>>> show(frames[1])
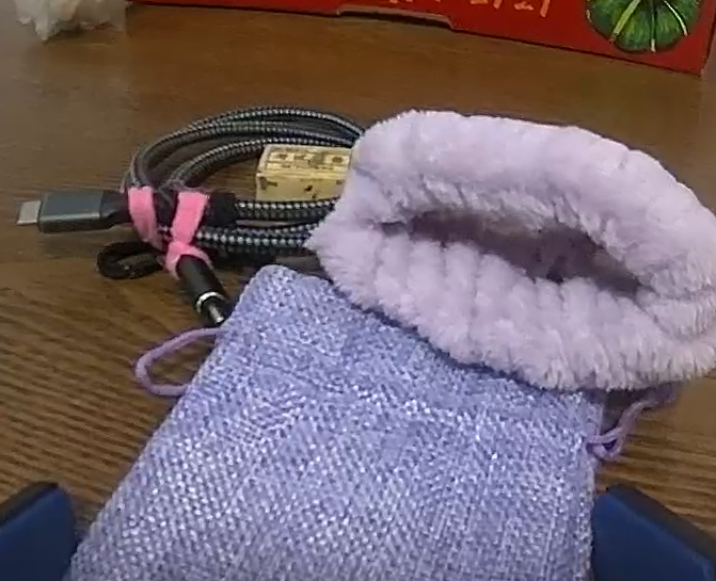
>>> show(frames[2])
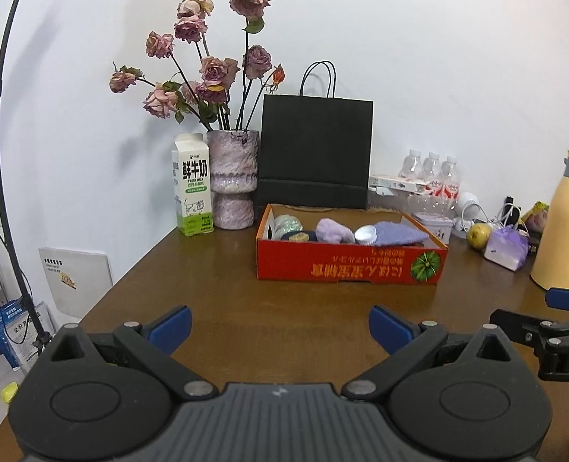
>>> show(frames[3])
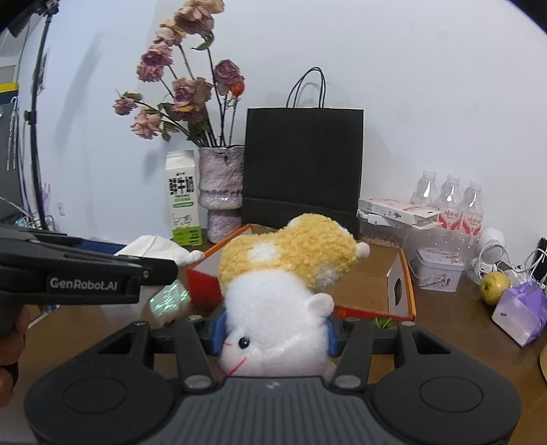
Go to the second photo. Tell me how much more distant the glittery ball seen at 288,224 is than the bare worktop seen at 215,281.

It's 0.147 m farther away.

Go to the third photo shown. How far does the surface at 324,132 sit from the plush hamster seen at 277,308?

It's about 0.424 m.

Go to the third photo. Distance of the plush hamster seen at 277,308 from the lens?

It's about 0.108 m away.

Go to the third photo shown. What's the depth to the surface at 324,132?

The surface at 324,132 sits about 0.442 m away.

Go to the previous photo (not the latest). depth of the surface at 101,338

Its depth is about 0.080 m.

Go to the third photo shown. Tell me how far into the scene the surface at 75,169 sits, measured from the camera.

The surface at 75,169 sits about 0.956 m away.

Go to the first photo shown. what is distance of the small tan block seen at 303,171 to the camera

Somewhere near 0.242 m.

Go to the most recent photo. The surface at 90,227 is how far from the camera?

Approximately 1.050 m.

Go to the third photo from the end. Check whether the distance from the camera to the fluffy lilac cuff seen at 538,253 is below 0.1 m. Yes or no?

no

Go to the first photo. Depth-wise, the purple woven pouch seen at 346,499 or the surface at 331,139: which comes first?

The purple woven pouch seen at 346,499 is in front.

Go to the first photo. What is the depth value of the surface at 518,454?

Depth: 0.161 m.

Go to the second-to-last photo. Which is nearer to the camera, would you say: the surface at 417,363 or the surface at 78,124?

The nearer one is the surface at 417,363.

